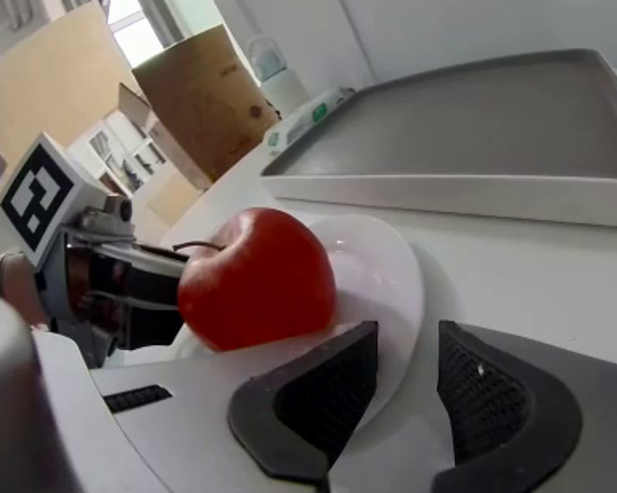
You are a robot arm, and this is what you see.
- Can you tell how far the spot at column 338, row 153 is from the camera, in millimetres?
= 281
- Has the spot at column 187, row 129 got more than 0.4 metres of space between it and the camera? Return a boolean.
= True
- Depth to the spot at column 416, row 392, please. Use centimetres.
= 9.6
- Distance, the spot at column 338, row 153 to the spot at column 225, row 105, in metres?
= 0.672
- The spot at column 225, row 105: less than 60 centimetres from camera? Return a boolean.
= False
